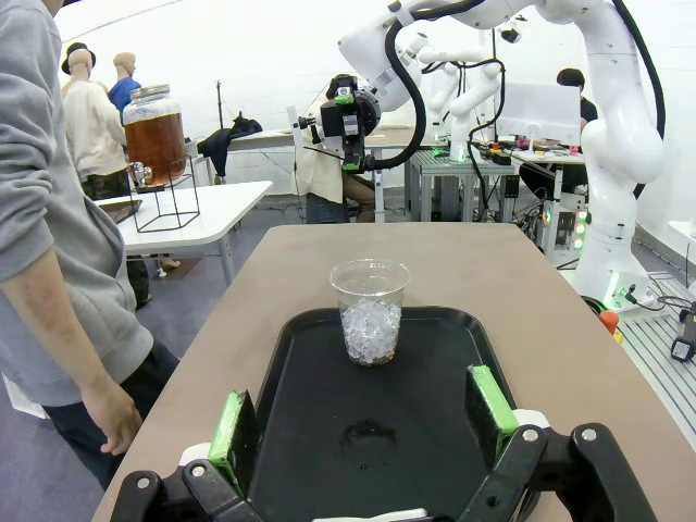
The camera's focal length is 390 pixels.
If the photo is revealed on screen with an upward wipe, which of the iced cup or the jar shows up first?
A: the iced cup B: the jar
A: the iced cup
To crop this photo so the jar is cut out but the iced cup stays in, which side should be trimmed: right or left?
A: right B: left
B: left
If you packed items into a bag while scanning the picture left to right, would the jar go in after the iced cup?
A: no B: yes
A: no
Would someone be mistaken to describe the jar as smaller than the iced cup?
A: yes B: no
A: yes
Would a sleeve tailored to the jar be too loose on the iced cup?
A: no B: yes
B: yes
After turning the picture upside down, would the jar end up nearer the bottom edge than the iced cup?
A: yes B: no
A: yes
